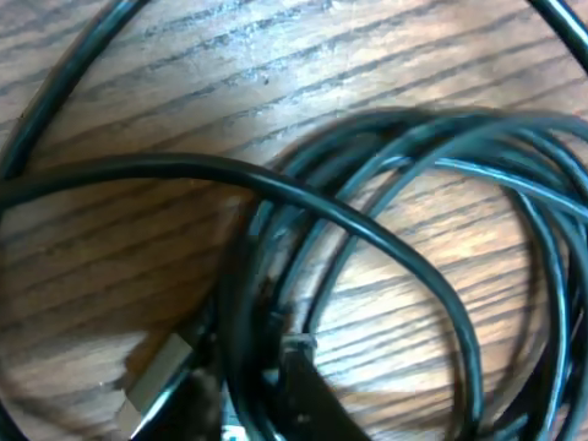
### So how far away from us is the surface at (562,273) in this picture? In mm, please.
123

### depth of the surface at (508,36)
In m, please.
0.110

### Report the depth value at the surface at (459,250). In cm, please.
12.1

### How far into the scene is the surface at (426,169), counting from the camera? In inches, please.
4.4

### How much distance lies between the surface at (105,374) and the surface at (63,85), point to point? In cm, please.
7.2

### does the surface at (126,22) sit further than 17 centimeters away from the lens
No.

